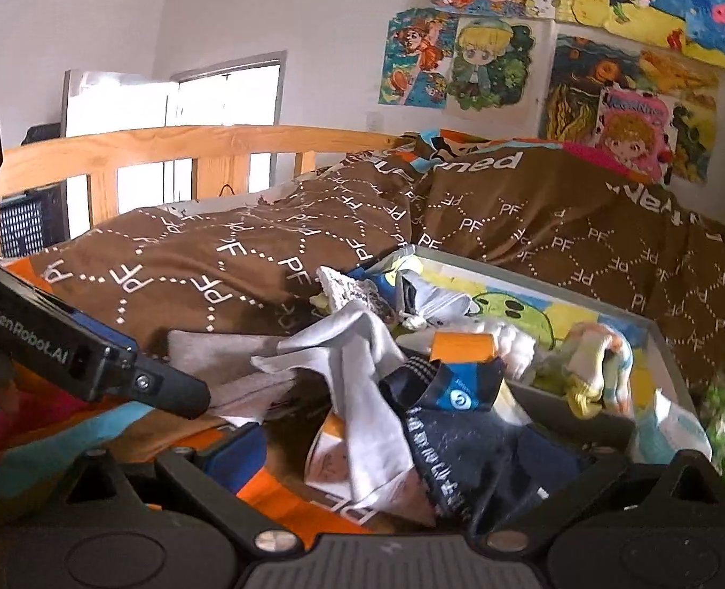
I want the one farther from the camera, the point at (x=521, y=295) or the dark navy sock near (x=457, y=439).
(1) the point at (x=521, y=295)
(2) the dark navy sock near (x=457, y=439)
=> 1
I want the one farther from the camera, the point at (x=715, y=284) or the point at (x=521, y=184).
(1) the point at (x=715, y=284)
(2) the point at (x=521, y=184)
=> 2
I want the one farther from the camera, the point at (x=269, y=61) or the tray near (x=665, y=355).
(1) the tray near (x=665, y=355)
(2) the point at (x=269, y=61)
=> 2
